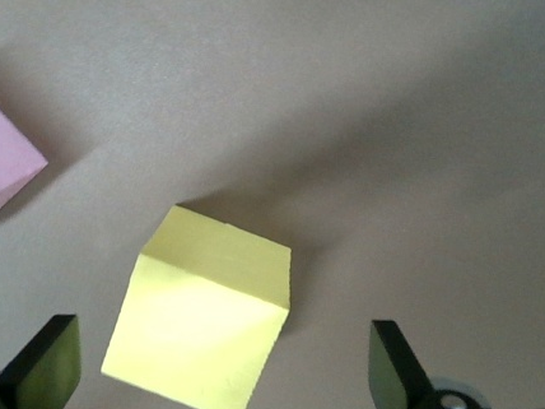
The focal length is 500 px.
- What's the minimum gripper opening that fits around the yellow cube? Tell me briefly.
- 6.3cm or so.
- Estimate depth: the yellow cube. Answer in a sentence.
- Its depth is about 19.9cm.
